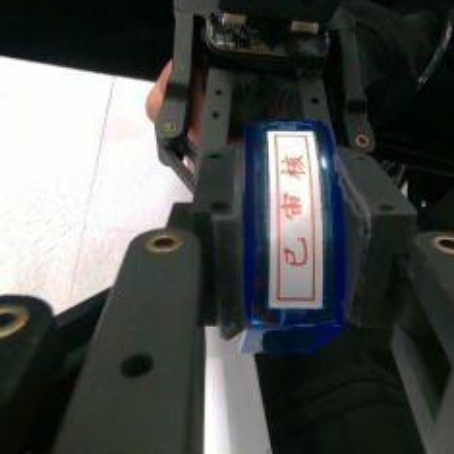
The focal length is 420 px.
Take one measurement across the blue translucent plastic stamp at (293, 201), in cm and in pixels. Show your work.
Real span ≈ 5.9 cm
Edge pixels: (292, 350), (295, 121)
Span in the image = √((295 - 292)² + (350 - 121)²) = 229 px
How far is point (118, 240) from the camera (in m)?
0.292
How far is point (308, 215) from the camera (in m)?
0.096
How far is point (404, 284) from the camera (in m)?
0.082
